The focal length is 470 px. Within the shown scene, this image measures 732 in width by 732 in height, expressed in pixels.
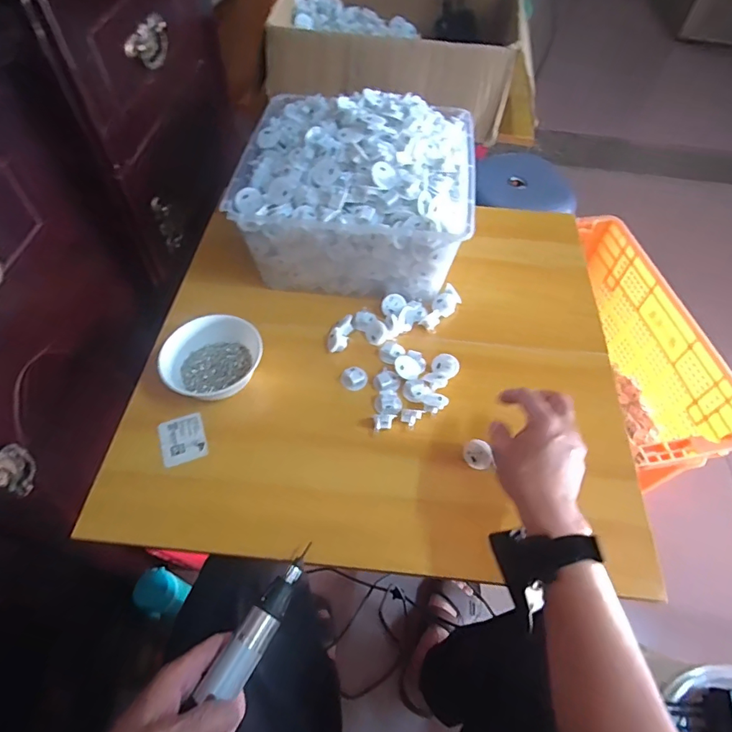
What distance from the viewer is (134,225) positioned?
1.970ft

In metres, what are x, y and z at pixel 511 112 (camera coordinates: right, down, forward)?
(0.265, -0.463, 0.864)

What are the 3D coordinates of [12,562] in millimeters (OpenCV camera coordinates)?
(-457, 254, 613)

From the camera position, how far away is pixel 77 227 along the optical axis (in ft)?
1.70

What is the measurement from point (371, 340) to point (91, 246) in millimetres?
350

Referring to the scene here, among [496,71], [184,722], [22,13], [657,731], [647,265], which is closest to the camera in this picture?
[657,731]

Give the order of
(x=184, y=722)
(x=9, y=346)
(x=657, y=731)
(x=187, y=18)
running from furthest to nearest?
(x=187, y=18)
(x=9, y=346)
(x=184, y=722)
(x=657, y=731)

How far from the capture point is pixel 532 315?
683 millimetres

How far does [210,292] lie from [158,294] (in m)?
0.07

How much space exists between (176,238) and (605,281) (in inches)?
36.22

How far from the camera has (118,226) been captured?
1.889ft

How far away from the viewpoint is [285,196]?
0.57m

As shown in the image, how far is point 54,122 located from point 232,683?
0.54 metres

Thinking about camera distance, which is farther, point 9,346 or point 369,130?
point 369,130

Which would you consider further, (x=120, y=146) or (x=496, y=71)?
(x=496, y=71)

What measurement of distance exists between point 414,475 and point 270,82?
69.8cm

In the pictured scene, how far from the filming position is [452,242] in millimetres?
563

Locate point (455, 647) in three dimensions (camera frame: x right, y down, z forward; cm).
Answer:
(12.3, 38.6, 64.8)

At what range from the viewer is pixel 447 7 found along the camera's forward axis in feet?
3.01

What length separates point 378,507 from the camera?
50.4cm

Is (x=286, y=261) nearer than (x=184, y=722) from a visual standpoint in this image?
No

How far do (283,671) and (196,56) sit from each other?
0.78 meters

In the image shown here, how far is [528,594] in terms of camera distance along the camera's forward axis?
41.9 cm
